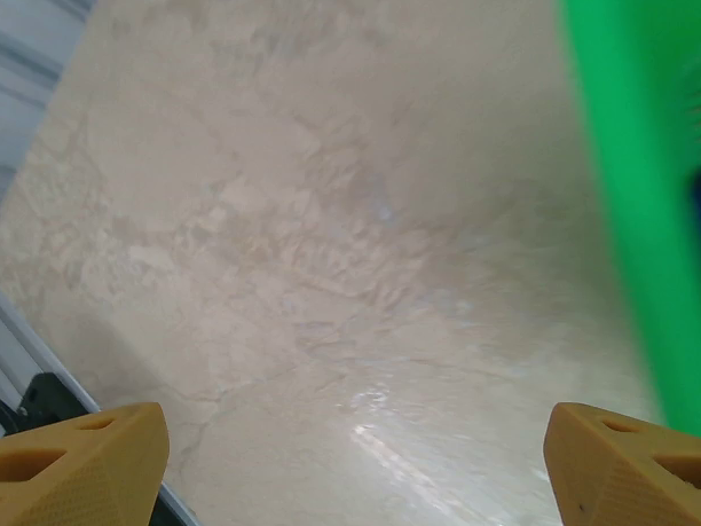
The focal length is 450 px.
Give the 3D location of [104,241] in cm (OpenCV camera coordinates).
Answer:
(-18.4, -1.6, 33.7)

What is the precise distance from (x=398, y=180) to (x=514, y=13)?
10.3 centimetres

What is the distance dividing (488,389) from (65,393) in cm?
29.3

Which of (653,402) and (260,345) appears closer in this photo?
(653,402)

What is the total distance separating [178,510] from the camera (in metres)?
0.273

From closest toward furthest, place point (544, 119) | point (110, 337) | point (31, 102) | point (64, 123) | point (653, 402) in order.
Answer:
point (653, 402) < point (544, 119) < point (110, 337) < point (64, 123) < point (31, 102)

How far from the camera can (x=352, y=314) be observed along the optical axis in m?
0.244

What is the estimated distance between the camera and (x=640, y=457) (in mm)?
69

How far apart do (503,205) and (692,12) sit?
111 millimetres

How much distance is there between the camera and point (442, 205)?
0.231 metres

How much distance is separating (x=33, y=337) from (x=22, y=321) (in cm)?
2.2

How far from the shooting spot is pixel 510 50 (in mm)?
227

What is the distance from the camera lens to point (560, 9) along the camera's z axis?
0.218 meters

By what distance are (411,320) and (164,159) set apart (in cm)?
21.5

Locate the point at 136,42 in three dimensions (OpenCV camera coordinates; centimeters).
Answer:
(-16.8, -17.3, 35.3)

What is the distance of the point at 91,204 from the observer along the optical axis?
1.148 ft

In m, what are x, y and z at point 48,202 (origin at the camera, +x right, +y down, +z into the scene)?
(-0.251, -0.051, 0.374)

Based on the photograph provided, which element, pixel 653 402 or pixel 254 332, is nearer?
pixel 653 402

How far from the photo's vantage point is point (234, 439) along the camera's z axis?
0.869 feet

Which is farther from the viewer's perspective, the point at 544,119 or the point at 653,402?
the point at 544,119

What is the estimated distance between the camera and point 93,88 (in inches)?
14.52

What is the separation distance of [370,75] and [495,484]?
0.730 feet

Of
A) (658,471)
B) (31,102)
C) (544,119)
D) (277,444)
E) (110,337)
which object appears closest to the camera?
(658,471)
